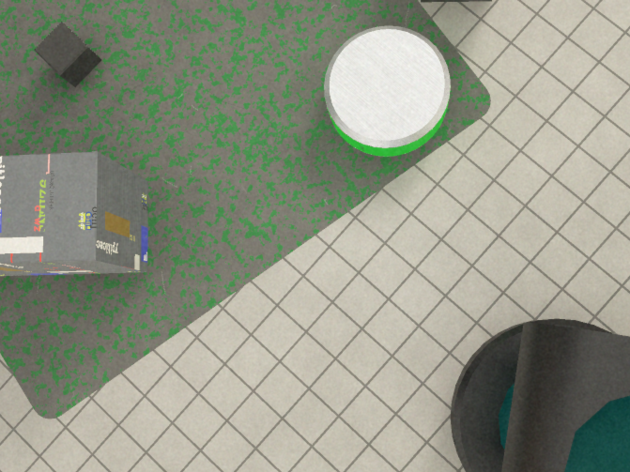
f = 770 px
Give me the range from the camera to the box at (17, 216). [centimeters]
47.0 cm.
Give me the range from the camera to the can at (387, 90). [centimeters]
51.8 cm.
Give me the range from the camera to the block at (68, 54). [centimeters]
55.3 cm.
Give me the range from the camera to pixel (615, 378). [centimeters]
31.7 cm.
